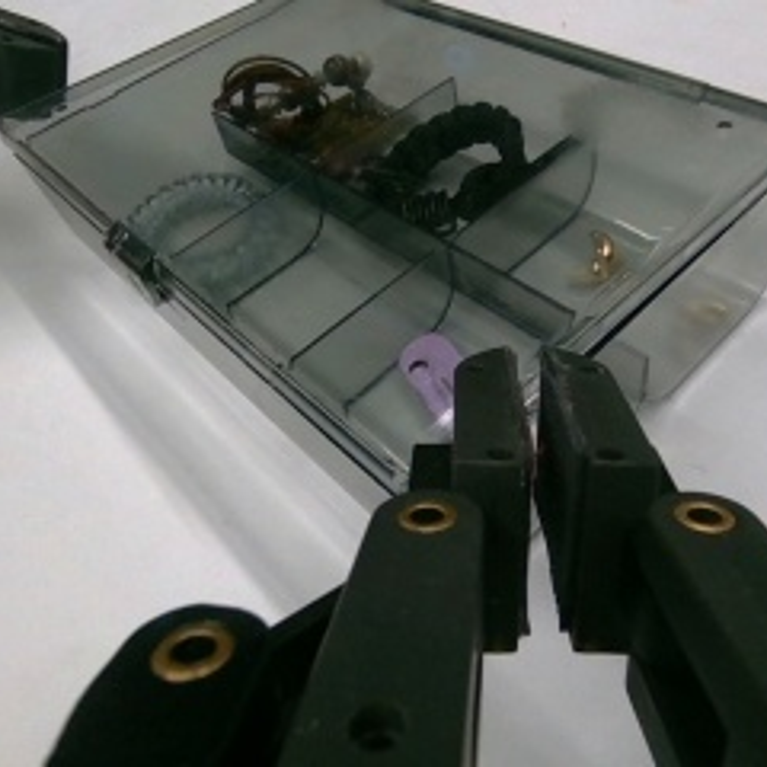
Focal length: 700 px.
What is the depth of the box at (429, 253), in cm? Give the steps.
True size ≈ 21.1 cm
Opposite edges: (0, 127), (720, 339)
Size in the image = √((720 - 0)² + (339 - 127)²) = 751 px
Distance from the camera = focal length · true size / size in the image = 700 · 21.1 / 751 = 19.7 cm
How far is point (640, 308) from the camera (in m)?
0.128
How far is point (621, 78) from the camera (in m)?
0.179
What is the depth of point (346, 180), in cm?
22.7
